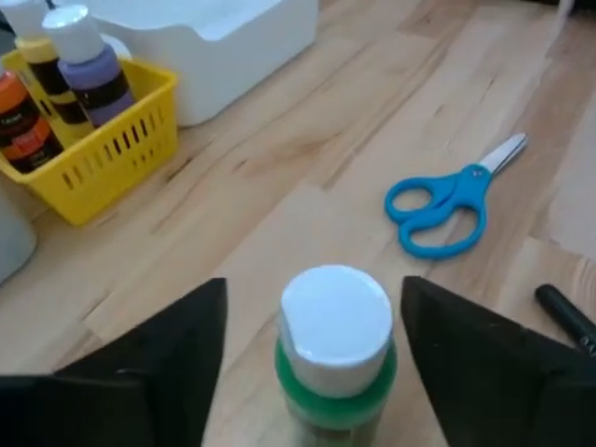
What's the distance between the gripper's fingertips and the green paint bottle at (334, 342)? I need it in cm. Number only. 2.4
